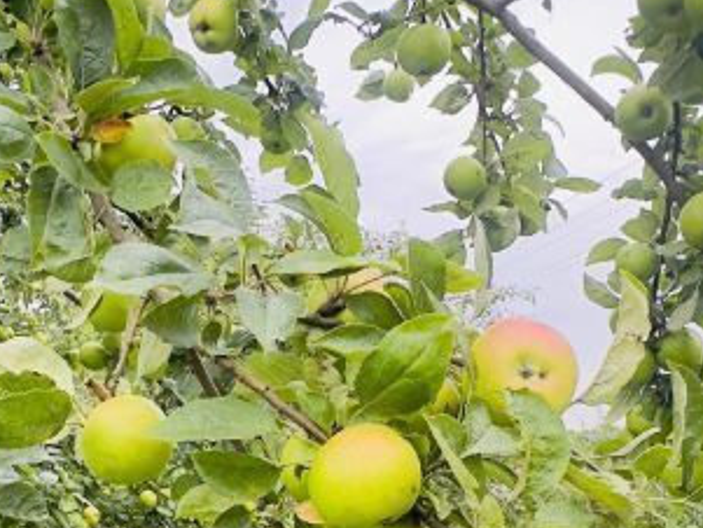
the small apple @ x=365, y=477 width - 6.3 centimeters.
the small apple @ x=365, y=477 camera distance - 56.9 centimeters.
